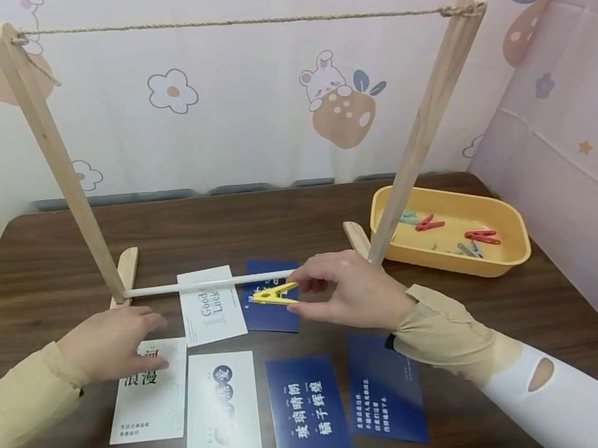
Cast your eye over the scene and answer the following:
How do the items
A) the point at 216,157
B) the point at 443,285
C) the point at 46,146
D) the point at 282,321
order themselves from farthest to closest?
the point at 216,157, the point at 443,285, the point at 282,321, the point at 46,146

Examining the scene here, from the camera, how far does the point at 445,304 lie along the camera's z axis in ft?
1.293

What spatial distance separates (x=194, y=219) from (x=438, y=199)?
481 millimetres

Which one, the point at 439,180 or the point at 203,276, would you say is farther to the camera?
the point at 439,180

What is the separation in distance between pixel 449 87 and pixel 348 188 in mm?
482

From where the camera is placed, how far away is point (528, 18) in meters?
0.589

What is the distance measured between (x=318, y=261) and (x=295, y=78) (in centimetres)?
38.8

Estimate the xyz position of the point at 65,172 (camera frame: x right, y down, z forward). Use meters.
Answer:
(-0.257, -0.063, 0.382)

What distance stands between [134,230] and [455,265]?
592 millimetres

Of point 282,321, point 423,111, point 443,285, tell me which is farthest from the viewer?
point 443,285

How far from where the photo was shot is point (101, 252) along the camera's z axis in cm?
48.6

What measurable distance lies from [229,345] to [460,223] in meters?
0.495

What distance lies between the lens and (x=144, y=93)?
1.986 feet

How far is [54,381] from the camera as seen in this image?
347mm

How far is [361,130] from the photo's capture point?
73.7 centimetres

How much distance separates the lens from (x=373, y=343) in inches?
22.51

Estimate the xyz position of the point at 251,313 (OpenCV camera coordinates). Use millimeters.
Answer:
(-77, 158, 593)

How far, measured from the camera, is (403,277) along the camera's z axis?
0.670m

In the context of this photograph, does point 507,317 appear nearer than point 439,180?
Yes

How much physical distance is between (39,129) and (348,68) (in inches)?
19.92

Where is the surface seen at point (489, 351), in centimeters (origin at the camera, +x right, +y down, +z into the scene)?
(17.7, 13.3, 38.3)

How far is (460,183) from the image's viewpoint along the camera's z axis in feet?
2.949

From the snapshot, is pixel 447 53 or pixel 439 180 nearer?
pixel 447 53
